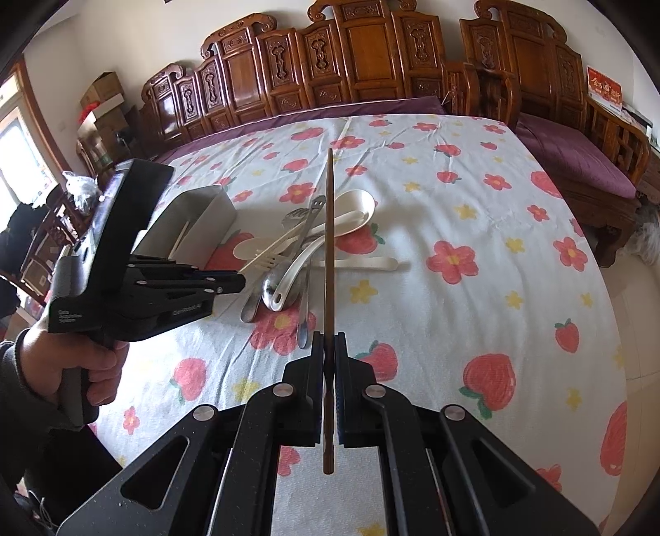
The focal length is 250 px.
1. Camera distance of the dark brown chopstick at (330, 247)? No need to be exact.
~0.15 metres
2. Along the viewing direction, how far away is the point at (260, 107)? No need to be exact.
~1.14 metres
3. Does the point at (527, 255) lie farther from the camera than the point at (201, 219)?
no
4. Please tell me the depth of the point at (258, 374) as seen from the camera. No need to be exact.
~0.21 metres
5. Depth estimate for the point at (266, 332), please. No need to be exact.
~0.23 metres
